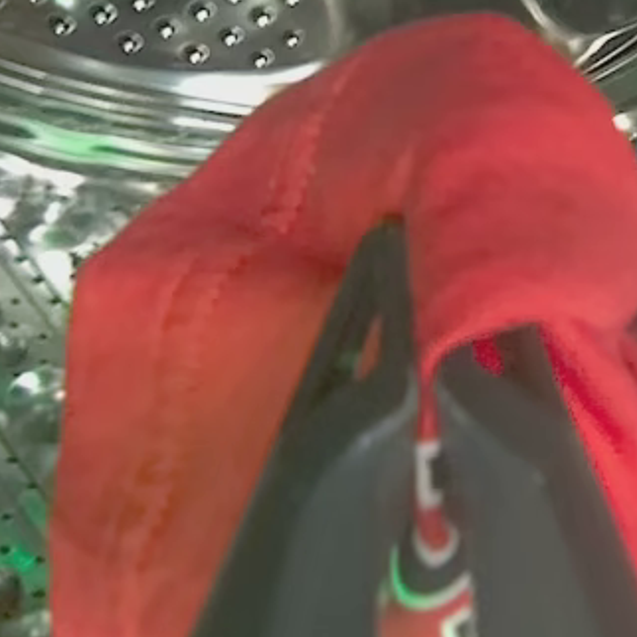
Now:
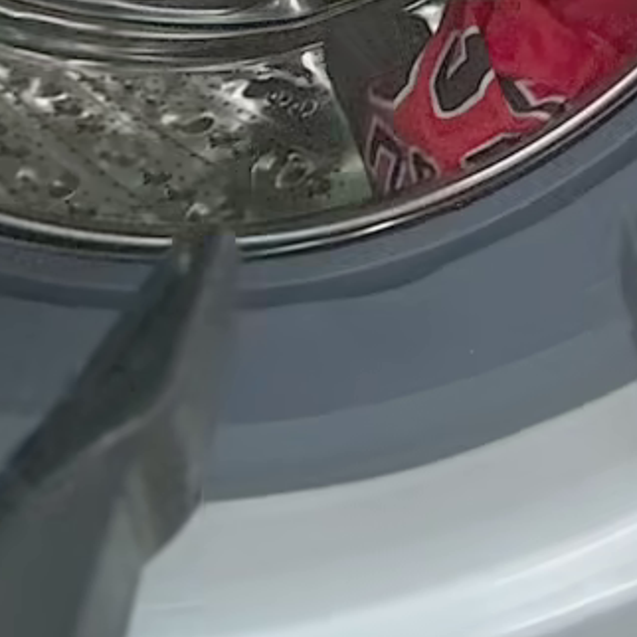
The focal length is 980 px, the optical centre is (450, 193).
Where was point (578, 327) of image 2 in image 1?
out of view
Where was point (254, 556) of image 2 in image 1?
out of view
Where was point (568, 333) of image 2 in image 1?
out of view
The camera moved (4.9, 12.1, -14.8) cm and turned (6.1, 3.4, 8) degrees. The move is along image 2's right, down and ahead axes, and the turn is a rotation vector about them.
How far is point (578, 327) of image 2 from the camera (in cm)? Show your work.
In image 1: out of view, so can't triangulate
Estimated depth ≈ 25.3 cm
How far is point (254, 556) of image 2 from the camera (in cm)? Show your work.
In image 1: out of view, so can't triangulate
Estimated depth ≈ 27.7 cm
